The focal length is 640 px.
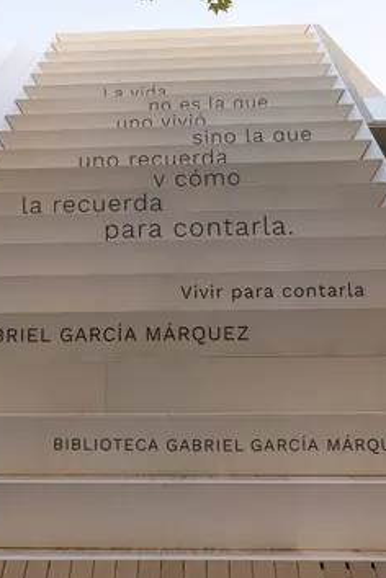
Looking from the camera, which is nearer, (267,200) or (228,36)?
(267,200)

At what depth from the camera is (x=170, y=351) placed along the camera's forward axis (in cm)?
298

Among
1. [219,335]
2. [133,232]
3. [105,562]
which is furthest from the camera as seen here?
[133,232]

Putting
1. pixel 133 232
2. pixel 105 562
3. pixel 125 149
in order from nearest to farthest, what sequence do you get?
pixel 105 562 < pixel 133 232 < pixel 125 149

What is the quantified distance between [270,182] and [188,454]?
2146 millimetres

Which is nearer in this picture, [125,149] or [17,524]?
[17,524]

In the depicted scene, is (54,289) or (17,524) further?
(54,289)

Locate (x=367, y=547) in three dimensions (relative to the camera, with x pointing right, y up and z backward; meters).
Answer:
(0.62, -0.93, -2.31)

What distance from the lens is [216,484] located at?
2.30 metres

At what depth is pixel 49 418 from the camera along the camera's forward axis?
2558mm

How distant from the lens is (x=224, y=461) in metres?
2.56

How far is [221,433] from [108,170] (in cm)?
226

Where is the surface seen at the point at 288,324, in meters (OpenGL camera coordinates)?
(0.44, -0.16, -2.98)

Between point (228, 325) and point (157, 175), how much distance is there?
153cm

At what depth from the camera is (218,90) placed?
5.43 meters

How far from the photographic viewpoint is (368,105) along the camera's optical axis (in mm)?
5730

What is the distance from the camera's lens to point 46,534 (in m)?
2.31

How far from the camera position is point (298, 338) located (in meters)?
2.99

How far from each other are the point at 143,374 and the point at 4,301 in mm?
956

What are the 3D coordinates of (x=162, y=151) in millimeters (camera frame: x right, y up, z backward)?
(-216, 982, -4492)

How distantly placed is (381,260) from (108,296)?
58.5 inches

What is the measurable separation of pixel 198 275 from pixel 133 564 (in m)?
1.53

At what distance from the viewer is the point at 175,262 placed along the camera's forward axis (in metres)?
3.49
